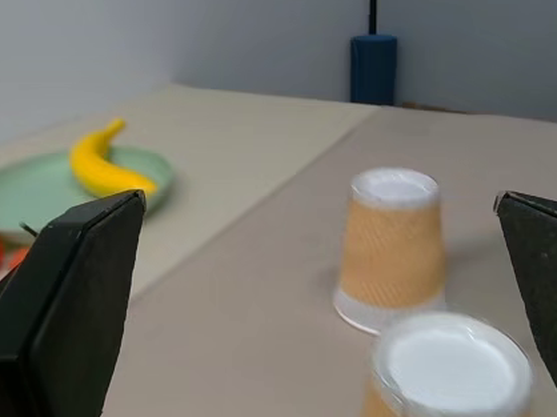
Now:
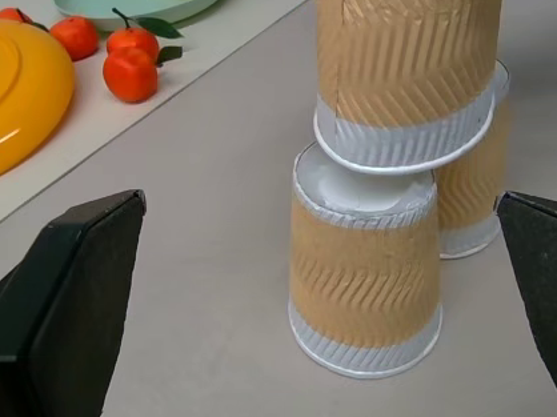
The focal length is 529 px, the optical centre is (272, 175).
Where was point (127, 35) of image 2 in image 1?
hidden
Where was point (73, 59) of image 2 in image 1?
out of view
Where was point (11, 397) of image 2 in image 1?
on the gripper
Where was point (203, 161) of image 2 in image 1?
out of view
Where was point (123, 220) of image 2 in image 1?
on the gripper
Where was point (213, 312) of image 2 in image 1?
out of view
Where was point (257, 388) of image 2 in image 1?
out of view
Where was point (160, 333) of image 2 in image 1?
out of view
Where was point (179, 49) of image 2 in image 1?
hidden
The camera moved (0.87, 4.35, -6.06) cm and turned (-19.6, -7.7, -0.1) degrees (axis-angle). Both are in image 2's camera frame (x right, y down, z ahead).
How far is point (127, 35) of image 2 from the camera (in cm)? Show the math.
Same point in image 1: hidden, so can't triangulate
Estimated depth ≈ 42.9 cm
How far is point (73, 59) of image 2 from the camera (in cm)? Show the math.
Same point in image 1: out of view, so can't triangulate
Estimated depth ≈ 46.6 cm
